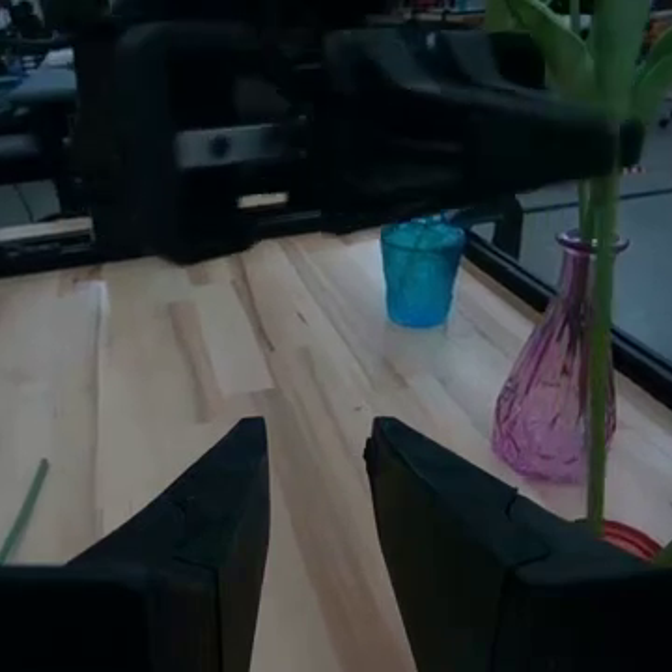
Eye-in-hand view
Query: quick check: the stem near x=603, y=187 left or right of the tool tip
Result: Right
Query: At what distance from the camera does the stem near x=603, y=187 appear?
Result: 16.0 centimetres
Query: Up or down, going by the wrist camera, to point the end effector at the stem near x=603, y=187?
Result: Up
